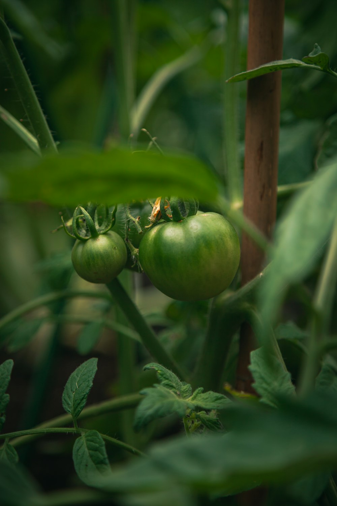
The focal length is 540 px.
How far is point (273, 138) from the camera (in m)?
0.40
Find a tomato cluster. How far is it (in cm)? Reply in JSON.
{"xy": [161, 249], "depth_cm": 32.9}
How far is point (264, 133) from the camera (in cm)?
40.3
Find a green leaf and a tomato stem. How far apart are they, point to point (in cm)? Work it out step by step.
Green leaf: pixel (270, 68), depth ≈ 34.4 cm
Tomato stem: pixel (143, 328), depth ≈ 40.0 cm
Gap in the image plane ≈ 19.2 cm
Depth gap = 40.0 - 34.4 = 5.6 cm
Straight-line distance = √(gap in the image plane² + depth gap²) = √(19.2² + 5.6²) = 20.0 cm
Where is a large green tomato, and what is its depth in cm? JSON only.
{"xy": [191, 256], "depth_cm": 32.5}
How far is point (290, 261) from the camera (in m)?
0.24
